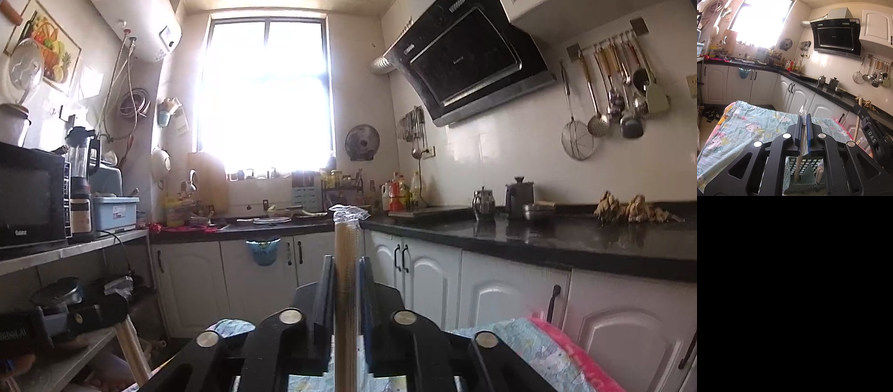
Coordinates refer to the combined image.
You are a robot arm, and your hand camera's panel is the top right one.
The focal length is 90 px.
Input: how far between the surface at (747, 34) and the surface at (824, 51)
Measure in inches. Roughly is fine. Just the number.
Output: 60
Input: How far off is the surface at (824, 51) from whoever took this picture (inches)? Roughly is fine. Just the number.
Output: 55
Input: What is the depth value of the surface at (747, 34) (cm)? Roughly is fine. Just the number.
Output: 131
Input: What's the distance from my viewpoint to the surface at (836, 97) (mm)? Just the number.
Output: 740
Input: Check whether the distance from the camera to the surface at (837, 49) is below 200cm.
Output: yep
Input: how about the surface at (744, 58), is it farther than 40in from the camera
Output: yep
